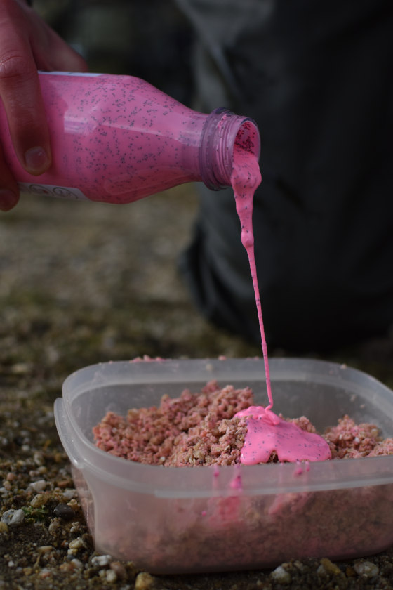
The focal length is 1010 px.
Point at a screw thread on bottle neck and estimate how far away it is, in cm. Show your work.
Location: (224, 145)
Opposite edges: (207, 186), (238, 115)
Size in pixels = sqrt((238 - 207)^2 + (186 - 115)^2) = 77 px
True size: about 3.8 cm
Distance = focal length * true size / size in pixels = 1010 * 3.8 / 77 = 49.8 cm
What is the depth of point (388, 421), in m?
0.548
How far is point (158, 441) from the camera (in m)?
0.531
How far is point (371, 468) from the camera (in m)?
0.475
